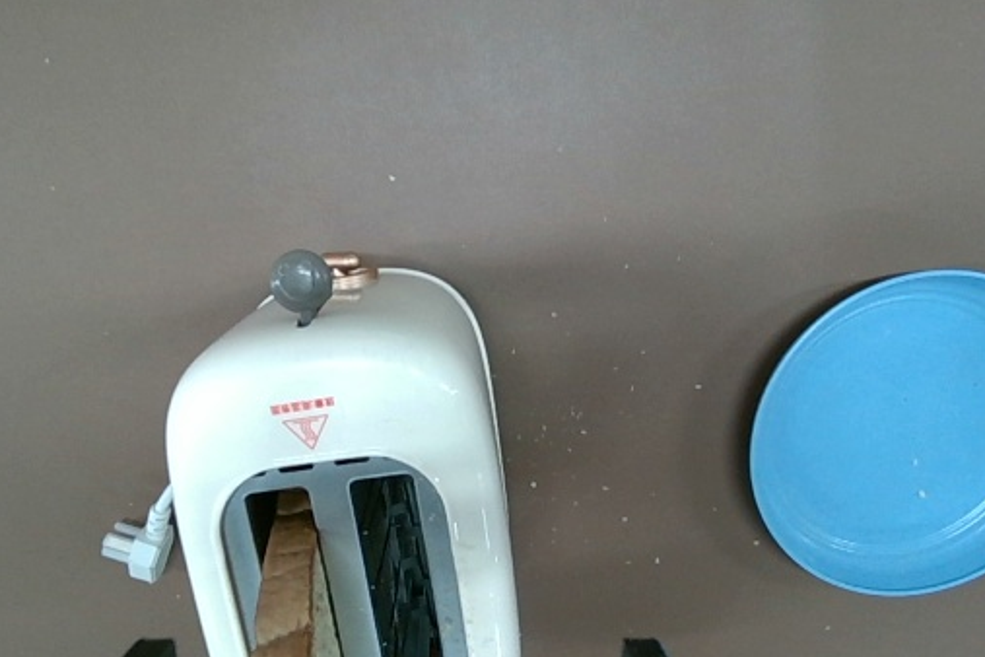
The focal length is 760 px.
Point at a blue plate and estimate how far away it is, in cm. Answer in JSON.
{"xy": [906, 449], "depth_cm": 45.4}
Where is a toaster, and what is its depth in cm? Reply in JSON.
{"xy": [350, 401], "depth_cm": 27.8}
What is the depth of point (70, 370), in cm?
44.5
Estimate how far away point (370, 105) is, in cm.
40.9
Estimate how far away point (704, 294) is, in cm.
43.4
